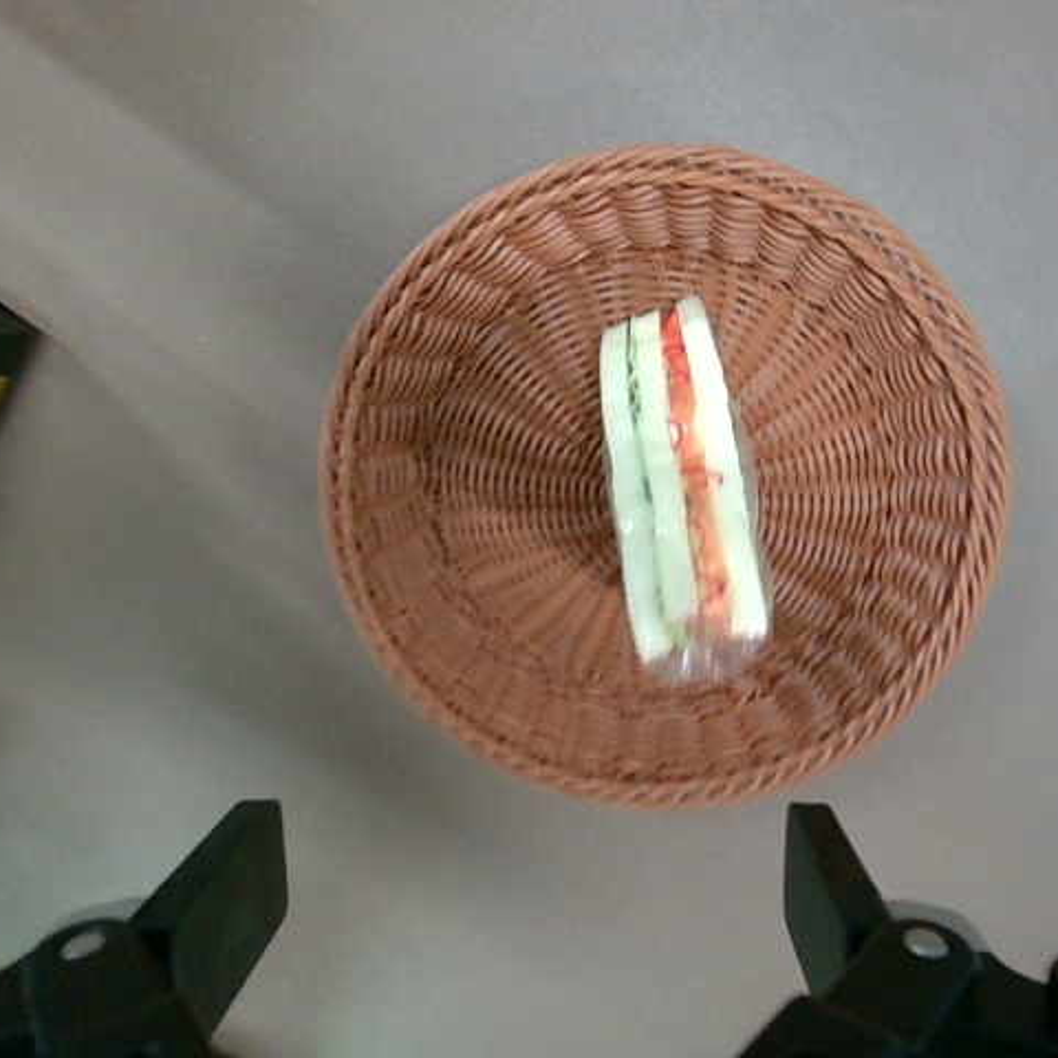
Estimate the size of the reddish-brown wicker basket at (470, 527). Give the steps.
Physical size ~ 28.7 cm
Opposite edges: (322, 474), (1008, 474)
Apparent size = 1008 - 322 = 686 px
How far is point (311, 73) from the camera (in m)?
0.37
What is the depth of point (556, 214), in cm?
34.0
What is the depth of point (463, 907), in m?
0.51
